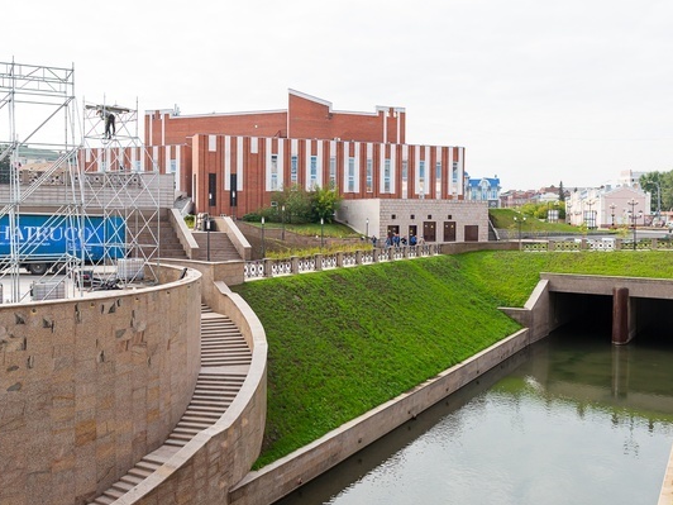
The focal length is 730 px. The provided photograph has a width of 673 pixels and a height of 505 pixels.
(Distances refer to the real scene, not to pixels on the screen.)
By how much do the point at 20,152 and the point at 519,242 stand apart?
39440 mm

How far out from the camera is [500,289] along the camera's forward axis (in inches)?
1822

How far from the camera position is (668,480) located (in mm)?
18734

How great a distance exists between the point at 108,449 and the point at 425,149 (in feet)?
197

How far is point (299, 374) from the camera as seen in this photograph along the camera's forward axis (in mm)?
24546

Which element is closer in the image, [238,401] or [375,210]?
[238,401]

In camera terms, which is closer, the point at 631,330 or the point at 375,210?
the point at 631,330

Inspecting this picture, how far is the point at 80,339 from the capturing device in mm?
15281

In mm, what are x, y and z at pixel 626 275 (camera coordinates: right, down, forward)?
(17639, 1407, 45470)

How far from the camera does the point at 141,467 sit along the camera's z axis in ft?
55.0

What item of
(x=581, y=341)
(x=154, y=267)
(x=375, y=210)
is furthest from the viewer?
(x=375, y=210)

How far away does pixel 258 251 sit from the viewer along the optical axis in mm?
47694

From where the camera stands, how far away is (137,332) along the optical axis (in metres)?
16.8

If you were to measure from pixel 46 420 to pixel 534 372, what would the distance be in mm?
27266

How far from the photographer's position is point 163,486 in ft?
50.7

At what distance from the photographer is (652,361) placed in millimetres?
39794

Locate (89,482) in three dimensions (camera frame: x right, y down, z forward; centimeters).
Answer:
(-541, 504, 1554)

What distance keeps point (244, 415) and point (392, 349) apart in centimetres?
1266

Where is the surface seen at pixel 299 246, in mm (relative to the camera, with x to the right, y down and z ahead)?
(-2647, -443, 51414)

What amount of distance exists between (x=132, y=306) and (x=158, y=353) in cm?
171

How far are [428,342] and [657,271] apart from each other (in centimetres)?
1940

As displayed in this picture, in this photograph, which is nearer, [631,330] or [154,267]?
[154,267]

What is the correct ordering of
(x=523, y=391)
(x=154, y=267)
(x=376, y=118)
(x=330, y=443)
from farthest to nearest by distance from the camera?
(x=376, y=118), (x=523, y=391), (x=154, y=267), (x=330, y=443)
